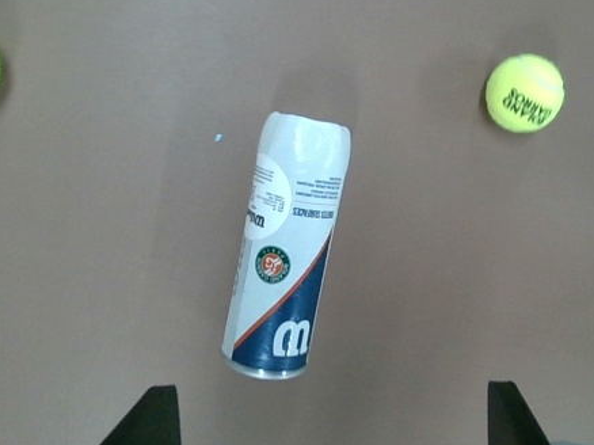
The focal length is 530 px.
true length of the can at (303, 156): 21.0 centimetres
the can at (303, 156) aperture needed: 6.8 centimetres
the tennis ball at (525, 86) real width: 6.6 centimetres
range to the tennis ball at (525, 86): 45.0 centimetres
